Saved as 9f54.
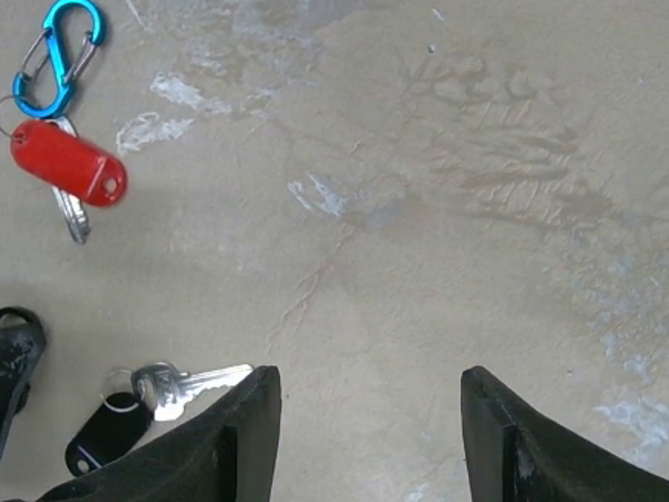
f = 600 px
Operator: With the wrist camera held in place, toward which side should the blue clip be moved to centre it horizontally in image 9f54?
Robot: Right
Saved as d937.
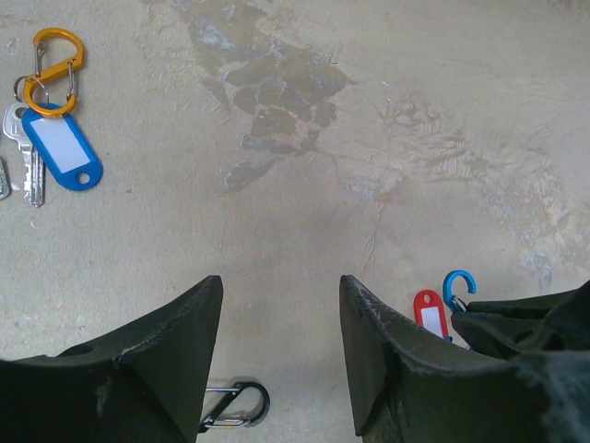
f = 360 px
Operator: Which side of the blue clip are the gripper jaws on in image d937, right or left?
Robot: Left
